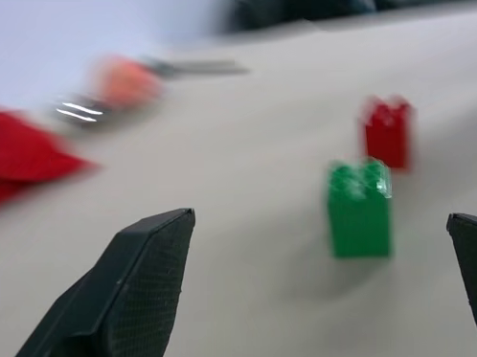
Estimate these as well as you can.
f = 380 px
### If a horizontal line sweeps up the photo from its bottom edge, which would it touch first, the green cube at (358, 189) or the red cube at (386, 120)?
the green cube

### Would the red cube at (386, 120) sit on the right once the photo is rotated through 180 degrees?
no

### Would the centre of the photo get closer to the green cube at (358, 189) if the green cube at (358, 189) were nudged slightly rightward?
no

